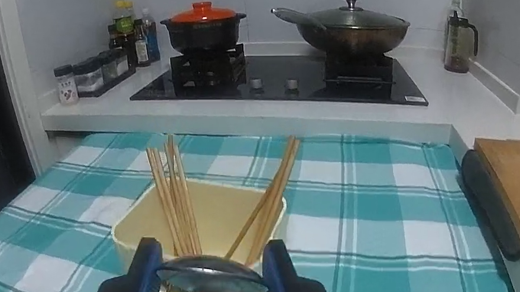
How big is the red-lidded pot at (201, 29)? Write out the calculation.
Actual span ≈ 20.4 cm
Edge pixels: (167, 31), (239, 23)
Span in pixels = √((239 − 167)² + (31 − 23)²) = 72 px
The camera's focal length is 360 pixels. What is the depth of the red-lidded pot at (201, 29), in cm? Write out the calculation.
Distance = focal length × actual span ÷ span in pixels = 360 × 20.4 ÷ 72 = 102.0 cm
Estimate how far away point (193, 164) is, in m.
0.71
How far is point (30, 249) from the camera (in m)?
0.52
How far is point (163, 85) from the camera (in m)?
1.02
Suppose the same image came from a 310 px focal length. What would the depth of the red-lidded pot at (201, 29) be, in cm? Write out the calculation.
Distance = focal length × actual span ÷ span in pixels = 310 × 20.4 ÷ 72 = 87.8 cm
